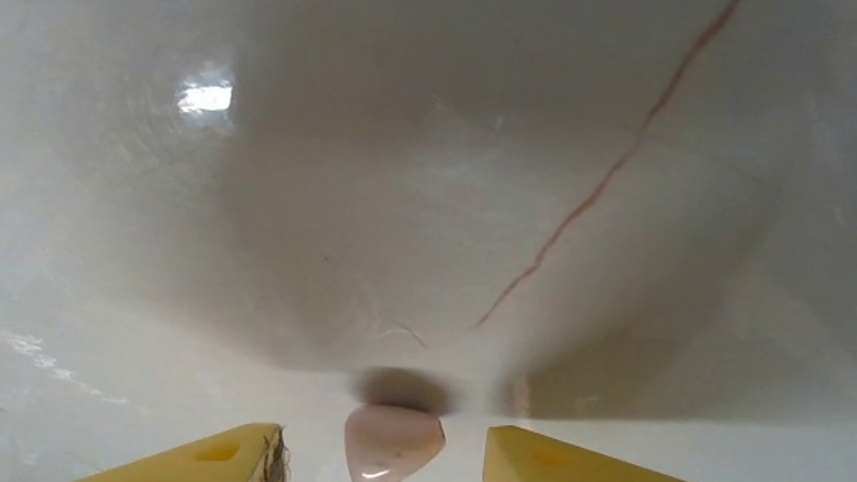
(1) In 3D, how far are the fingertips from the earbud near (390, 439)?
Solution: 0.5 centimetres.
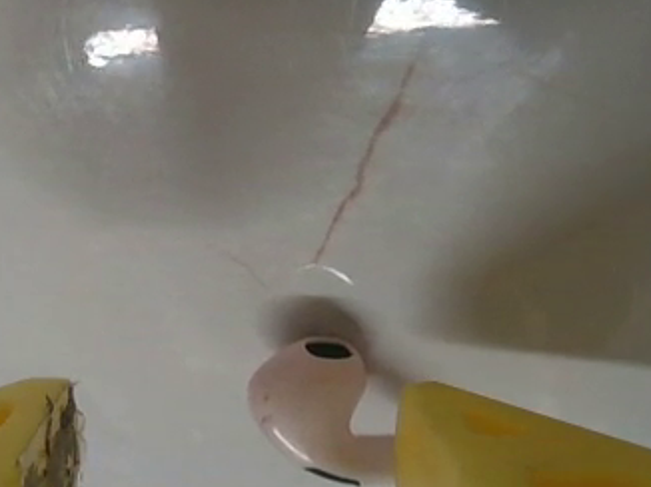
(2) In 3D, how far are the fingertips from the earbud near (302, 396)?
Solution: 1.1 centimetres.
